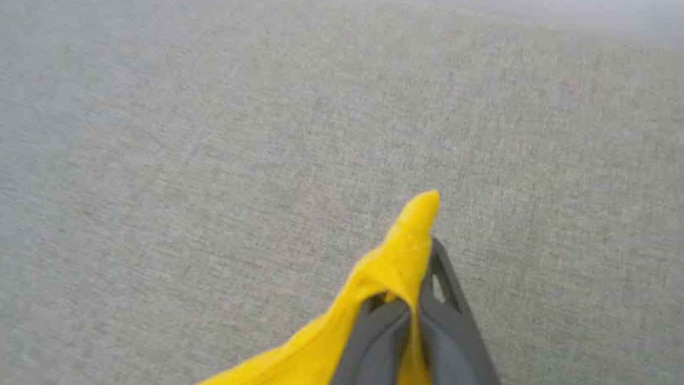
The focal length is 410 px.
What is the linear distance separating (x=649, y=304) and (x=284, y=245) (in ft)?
0.473

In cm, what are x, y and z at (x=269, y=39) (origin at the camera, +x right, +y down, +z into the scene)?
(-3.9, -8.5, 23.7)

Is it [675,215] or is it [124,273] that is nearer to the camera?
[675,215]

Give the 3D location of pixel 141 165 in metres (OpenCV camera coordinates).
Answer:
(-0.092, -0.013, 0.210)

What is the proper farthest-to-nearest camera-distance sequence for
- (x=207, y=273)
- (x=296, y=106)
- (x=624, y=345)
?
1. (x=296, y=106)
2. (x=207, y=273)
3. (x=624, y=345)

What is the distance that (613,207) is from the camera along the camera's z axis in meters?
0.153

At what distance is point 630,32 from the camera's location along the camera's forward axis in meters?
0.282

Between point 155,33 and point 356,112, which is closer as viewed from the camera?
point 356,112

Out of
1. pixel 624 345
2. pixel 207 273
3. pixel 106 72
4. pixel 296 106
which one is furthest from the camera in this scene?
pixel 106 72

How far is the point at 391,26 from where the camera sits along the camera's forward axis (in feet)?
0.740

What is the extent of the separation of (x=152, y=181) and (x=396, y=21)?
0.487 feet

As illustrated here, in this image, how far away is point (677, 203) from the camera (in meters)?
0.148

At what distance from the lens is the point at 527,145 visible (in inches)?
6.85

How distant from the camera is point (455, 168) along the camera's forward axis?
17.5cm

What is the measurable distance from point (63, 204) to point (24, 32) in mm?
149

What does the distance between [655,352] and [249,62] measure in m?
0.228

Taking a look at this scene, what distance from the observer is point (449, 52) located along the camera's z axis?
209mm

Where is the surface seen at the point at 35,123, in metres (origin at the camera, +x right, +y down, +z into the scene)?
(-0.158, -0.036, 0.240)

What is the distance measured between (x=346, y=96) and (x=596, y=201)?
125 mm

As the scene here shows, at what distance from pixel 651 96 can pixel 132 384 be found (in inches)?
10.00

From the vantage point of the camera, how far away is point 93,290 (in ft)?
0.605

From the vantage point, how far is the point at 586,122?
0.174m

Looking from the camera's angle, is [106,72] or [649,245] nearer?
[649,245]
